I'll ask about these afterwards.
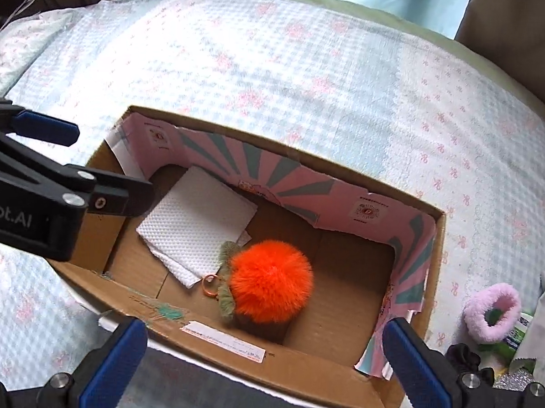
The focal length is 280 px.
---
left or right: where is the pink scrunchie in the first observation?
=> right
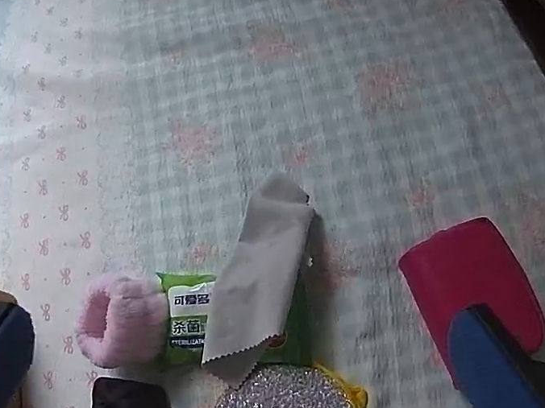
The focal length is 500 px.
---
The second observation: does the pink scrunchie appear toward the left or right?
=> left
